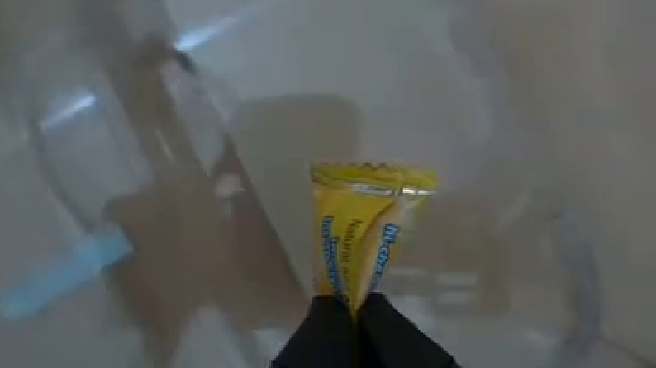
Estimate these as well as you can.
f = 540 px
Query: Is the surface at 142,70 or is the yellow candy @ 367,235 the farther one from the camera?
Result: From the camera's viewpoint, the farther of the surface at 142,70 and the yellow candy @ 367,235 is the surface at 142,70.
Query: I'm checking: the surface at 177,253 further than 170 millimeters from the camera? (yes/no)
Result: No
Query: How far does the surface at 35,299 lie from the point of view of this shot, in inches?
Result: From the lens, the surface at 35,299 is about 5 inches away.
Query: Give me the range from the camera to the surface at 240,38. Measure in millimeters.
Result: The surface at 240,38 has a depth from the camera of 133 millimeters.
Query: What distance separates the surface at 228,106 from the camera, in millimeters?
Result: The camera sees the surface at 228,106 at a depth of 134 millimeters.
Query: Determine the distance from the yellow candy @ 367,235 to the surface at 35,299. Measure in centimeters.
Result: Going straight from the yellow candy @ 367,235 to the surface at 35,299 covers 9 centimeters.
